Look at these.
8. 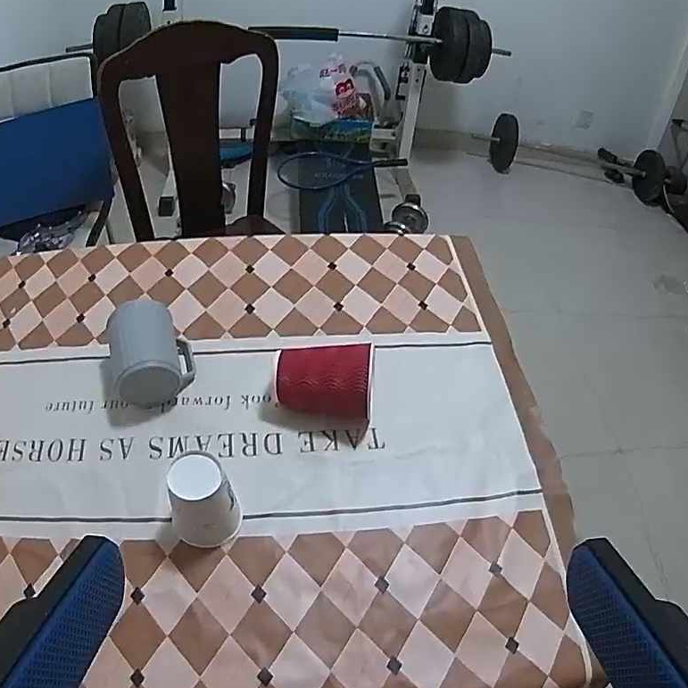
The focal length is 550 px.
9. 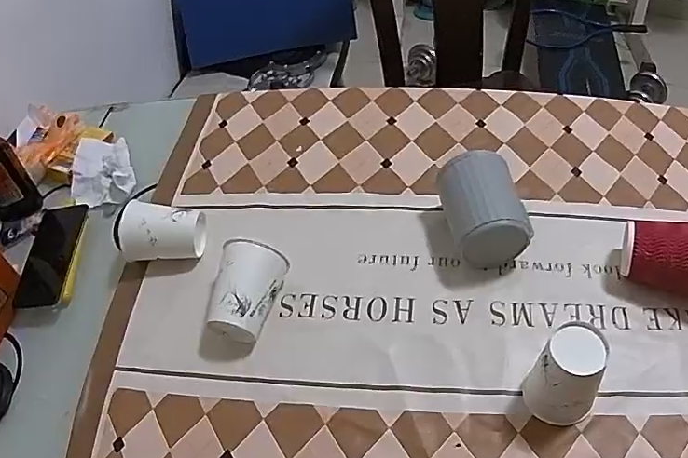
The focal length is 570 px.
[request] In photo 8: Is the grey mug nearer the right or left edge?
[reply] left
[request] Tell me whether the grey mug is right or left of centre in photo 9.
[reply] right
